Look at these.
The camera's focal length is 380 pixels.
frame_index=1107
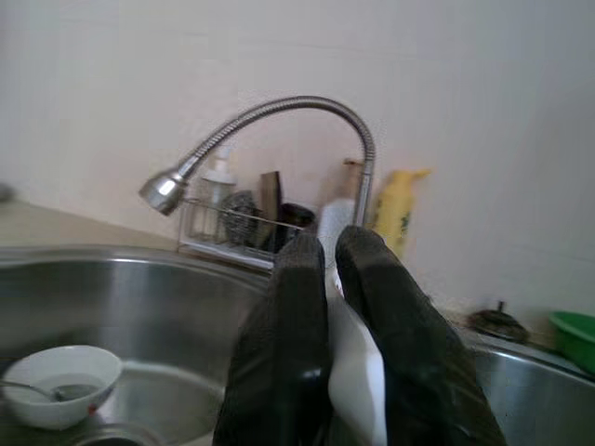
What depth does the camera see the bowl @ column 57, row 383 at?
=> The bowl @ column 57, row 383 has a depth from the camera of 433 mm.
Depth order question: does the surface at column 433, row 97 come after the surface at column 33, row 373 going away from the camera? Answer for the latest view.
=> yes
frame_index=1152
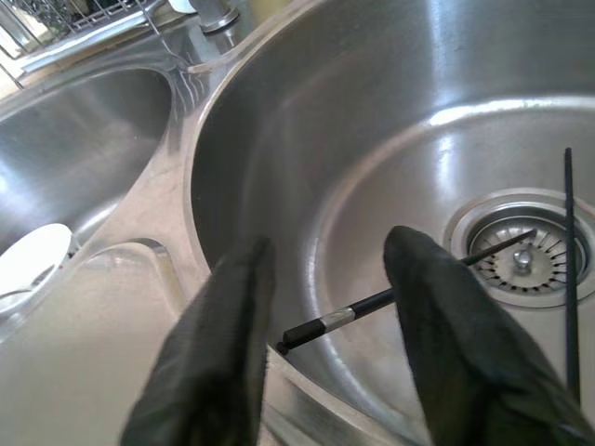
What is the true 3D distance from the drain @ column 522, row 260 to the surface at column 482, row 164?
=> The real-world distance between the drain @ column 522, row 260 and the surface at column 482, row 164 is approximately 88 mm.
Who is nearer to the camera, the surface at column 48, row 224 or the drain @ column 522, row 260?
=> Comparing the surface at column 48, row 224 with the drain @ column 522, row 260, the nearer to the camera is the drain @ column 522, row 260.
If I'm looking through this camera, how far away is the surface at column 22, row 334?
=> Seen from the camera, the surface at column 22, row 334 lies at a depth of 154 mm.
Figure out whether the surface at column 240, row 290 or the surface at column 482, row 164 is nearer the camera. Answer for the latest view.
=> Of the surface at column 482, row 164 and the surface at column 240, row 290, the one in front from the camera's view is the surface at column 240, row 290.
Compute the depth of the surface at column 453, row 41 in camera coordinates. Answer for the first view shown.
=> Looking through the camera, the surface at column 453, row 41 is about 512 mm away.
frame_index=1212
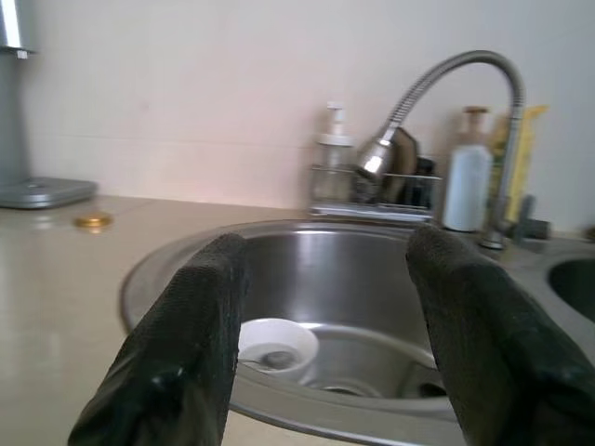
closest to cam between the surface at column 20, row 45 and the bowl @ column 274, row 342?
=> For the surface at column 20, row 45 versus the bowl @ column 274, row 342, closer to the camera is the bowl @ column 274, row 342.
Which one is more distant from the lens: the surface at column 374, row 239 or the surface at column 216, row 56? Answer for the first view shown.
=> Checking the surface at column 374, row 239 against the surface at column 216, row 56, the farther from the camera turns out to be the surface at column 216, row 56.
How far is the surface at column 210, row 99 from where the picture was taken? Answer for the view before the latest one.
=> The distance between the camera and the surface at column 210, row 99 comes out to 243 mm.
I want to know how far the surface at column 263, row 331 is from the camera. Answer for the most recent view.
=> Relative to the camera, the surface at column 263, row 331 sits at a depth of 497 mm.
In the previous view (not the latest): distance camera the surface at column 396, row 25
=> Relative to the camera, the surface at column 396, row 25 sits at a depth of 283 mm.
